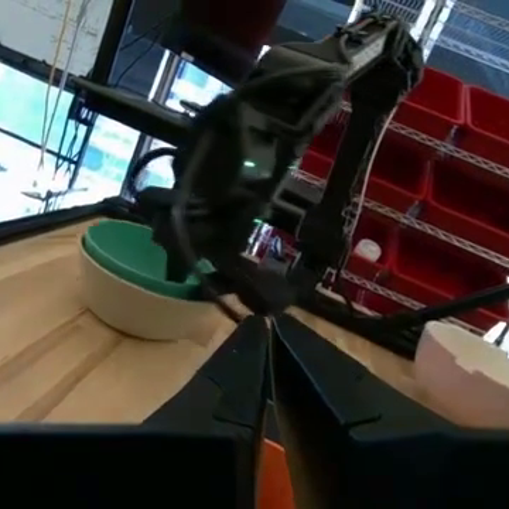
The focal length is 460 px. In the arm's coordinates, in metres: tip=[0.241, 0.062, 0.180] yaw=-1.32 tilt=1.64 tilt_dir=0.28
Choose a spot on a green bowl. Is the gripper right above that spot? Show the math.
Green bowl: at (119, 245)
Spot straight below the gripper: below the image
Gap right in the image ≈ -0.084 m
Gap up in the image ≈ 0.403 m
Image right, in the arm's axes = (cos(yaw), sin(yaw)) = (cos(-1.32), sin(-1.32)) = (0.248, -0.969)
Image up, in the arm's axes = (-sin(yaw), cos(yaw)) = (0.969, 0.248)
Move = gap right * image right + gap up * image up = -0.084 * (0.248, -0.969) + 0.403 * (0.969, 0.248) = (0.370, 0.181) m
Goal = tip + move = (0.241, 0.062) + (0.370, 0.181) = (0.611, 0.243) m
Distance to move = sqrt(0.370^2 + 0.181^2) = 0.412 m
Lined up (within 0.02 m)? 0.412 >= 0.02, so no
